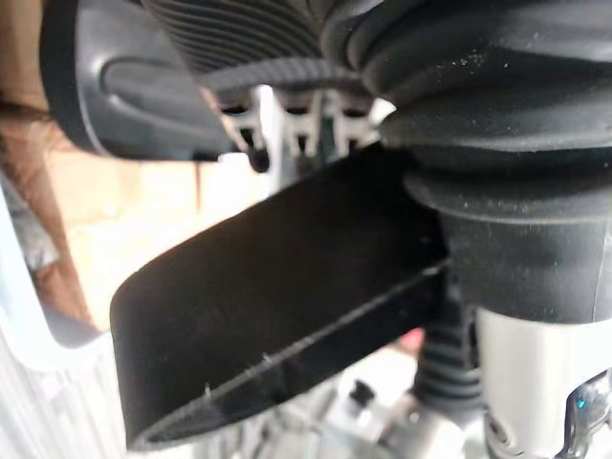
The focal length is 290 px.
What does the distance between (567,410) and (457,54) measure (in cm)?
13.0

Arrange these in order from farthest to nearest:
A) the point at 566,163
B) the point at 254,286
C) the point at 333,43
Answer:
the point at 254,286 > the point at 333,43 > the point at 566,163

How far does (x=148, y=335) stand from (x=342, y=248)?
7.3cm

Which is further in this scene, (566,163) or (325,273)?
(325,273)

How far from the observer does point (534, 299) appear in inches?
2.98

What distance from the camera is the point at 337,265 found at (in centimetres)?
9.6

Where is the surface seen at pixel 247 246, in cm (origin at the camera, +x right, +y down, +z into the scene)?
(-2.5, 0.3, 10.5)

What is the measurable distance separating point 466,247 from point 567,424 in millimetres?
91

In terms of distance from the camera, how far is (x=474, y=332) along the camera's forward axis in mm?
113

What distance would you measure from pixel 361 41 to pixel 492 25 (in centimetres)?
3.0

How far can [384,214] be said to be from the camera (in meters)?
0.104

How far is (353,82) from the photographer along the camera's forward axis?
122mm

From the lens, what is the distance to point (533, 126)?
5.3 centimetres

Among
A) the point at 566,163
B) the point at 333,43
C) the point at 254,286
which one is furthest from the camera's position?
the point at 254,286

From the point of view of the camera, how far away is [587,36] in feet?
0.156

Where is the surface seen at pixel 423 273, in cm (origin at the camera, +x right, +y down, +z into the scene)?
(3.6, 1.1, 9.6)

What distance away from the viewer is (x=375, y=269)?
0.093 m

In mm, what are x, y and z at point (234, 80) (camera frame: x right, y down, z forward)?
(-32, -63, 114)

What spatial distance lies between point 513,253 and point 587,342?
0.044 meters

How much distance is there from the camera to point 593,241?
63 millimetres

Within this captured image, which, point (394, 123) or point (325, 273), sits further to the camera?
point (325, 273)

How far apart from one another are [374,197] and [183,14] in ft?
0.275
